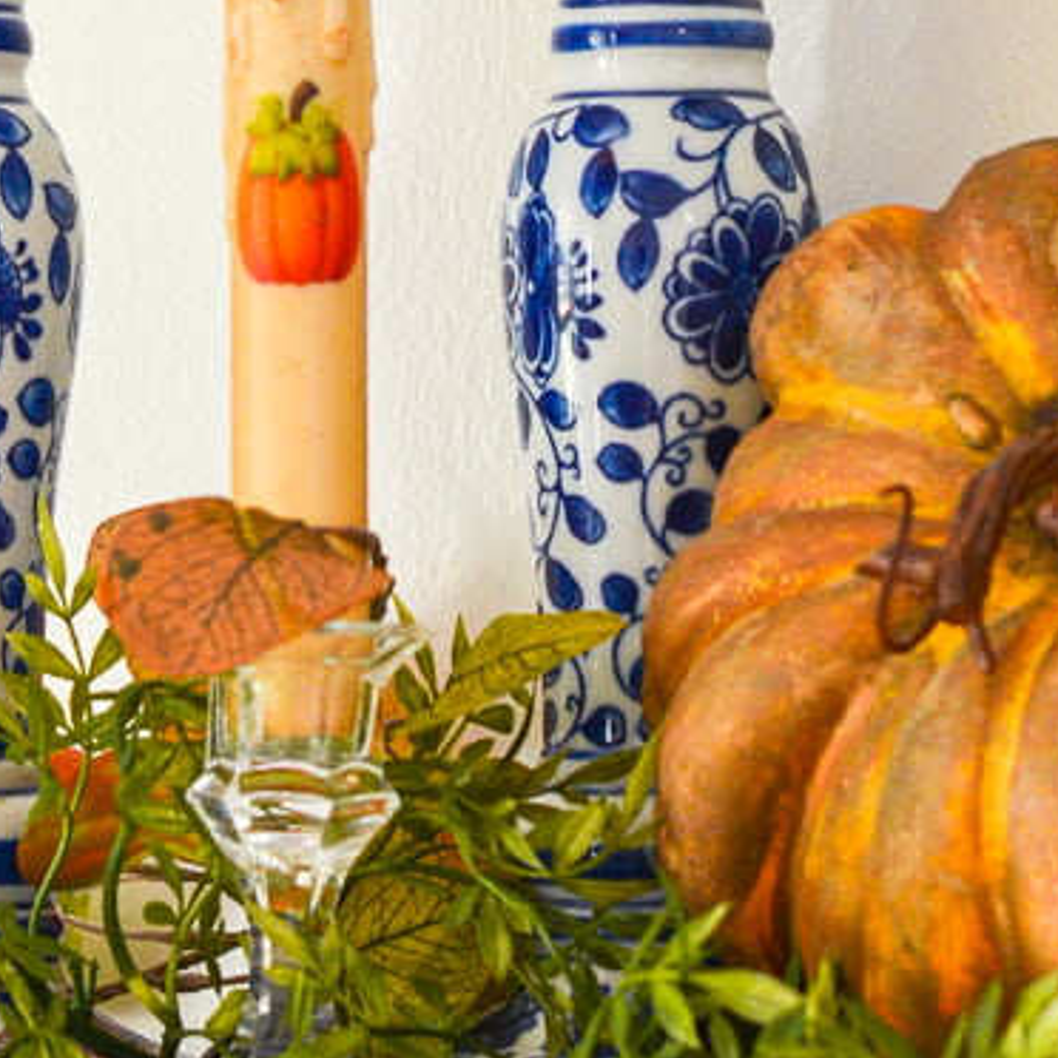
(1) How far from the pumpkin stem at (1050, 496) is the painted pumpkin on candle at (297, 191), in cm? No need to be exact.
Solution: ~15 centimeters
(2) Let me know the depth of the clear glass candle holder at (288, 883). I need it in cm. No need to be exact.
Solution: Estimated at 84 centimeters.
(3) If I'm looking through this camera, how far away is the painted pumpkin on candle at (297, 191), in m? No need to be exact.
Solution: Roughly 0.90 meters from the viewpoint.
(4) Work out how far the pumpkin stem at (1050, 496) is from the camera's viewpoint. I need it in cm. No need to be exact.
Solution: It's roughly 83 centimeters from the lens.
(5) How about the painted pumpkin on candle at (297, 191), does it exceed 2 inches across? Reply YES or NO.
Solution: NO.
